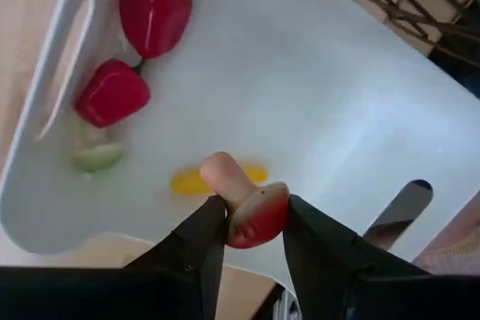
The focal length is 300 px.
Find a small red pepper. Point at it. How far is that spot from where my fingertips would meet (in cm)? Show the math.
Where the fingertips would meet: pixel (244, 208), depth ≈ 11.0 cm
Small red pepper: pixel (154, 5), depth ≈ 13.3 cm
Forward = object depth − fingertip depth = 13.3 − 11.0 = 2.3 cm
Right of the fingertips ≈ -3.8 cm
Down from the fingertips ≈ -8.6 cm
Distance = √(forward² + right² + down²) = √(2.3² + (-3.8)² + (-8.6)²) = 9.7 cm
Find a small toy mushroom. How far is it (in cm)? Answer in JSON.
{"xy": [256, 203], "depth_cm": 9.4}
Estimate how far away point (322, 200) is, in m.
0.239
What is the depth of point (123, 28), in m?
0.145
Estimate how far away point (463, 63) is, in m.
0.198
